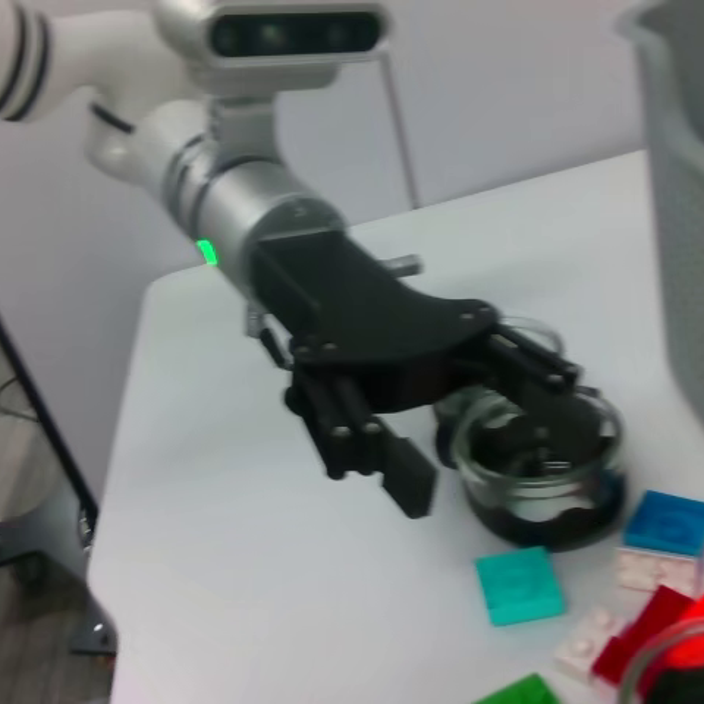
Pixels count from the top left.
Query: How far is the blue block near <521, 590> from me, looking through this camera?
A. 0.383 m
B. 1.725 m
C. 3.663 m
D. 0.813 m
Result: A. 0.383 m
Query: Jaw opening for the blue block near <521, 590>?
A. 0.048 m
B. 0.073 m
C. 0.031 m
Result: C. 0.031 m
